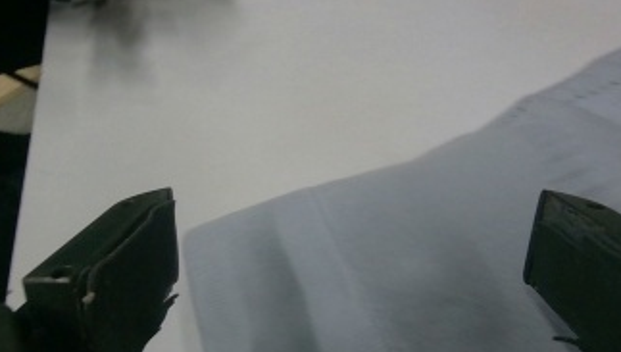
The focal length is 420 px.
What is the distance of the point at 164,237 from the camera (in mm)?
87

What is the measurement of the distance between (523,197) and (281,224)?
9.8 centimetres

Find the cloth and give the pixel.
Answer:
[439,276]

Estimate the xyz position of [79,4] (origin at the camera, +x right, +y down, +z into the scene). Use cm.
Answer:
(-21.8, -16.2, 39.6)

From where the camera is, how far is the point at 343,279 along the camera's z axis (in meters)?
0.153

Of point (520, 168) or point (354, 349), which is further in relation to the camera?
point (520, 168)

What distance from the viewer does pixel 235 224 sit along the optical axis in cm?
17.6

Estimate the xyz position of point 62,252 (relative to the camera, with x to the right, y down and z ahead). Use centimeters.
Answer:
(-4.1, 1.3, 6.8)

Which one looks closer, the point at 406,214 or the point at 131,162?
the point at 406,214

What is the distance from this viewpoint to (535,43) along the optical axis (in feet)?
0.869

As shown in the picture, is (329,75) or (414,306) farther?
(329,75)

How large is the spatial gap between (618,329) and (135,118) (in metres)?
0.268

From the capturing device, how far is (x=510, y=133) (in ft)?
0.625

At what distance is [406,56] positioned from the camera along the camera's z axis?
274mm

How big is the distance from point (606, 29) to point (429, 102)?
12.9 centimetres

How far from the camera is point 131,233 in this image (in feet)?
0.248

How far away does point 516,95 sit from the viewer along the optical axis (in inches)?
9.29

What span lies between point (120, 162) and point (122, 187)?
0.83 inches
